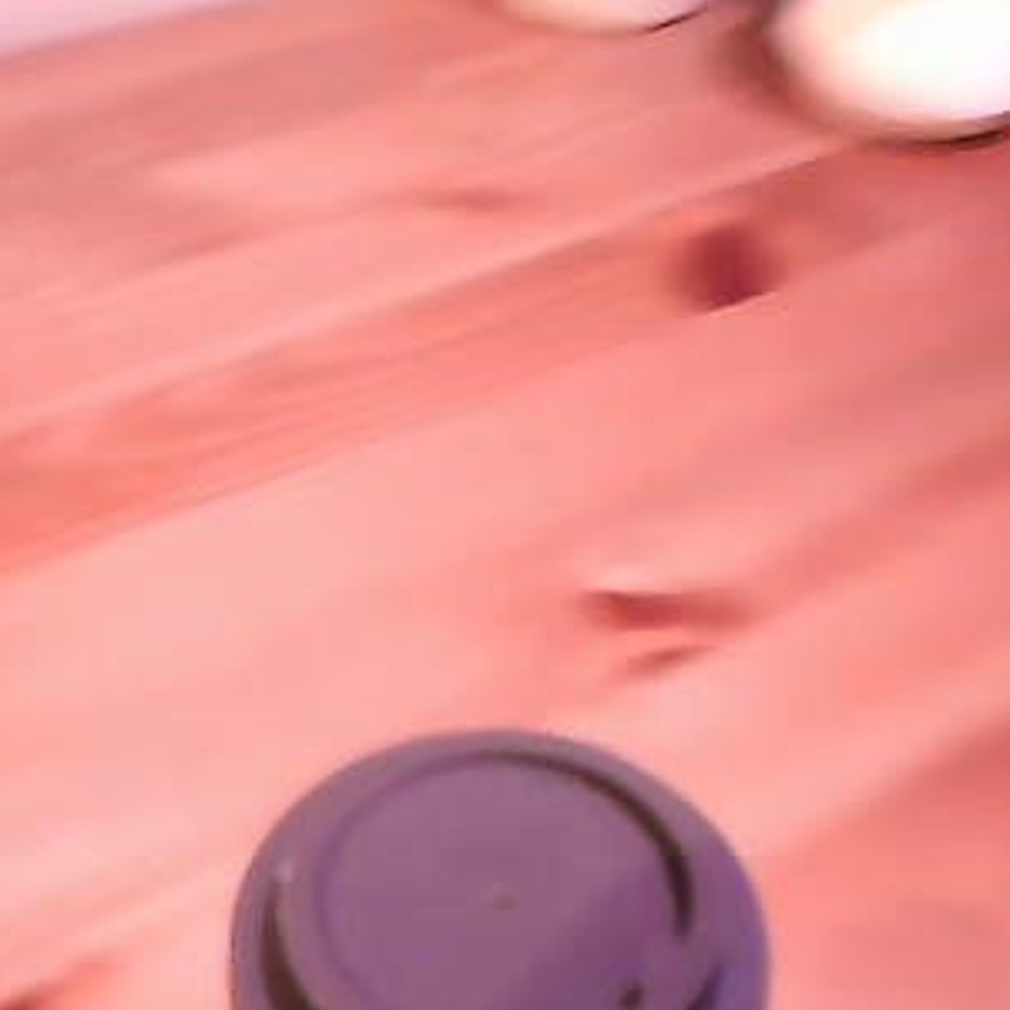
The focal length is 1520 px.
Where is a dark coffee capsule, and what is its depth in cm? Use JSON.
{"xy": [498, 978], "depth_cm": 8.7}
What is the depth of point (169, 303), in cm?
39.1
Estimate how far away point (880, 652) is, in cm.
30.9
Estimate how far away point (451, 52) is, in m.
0.500
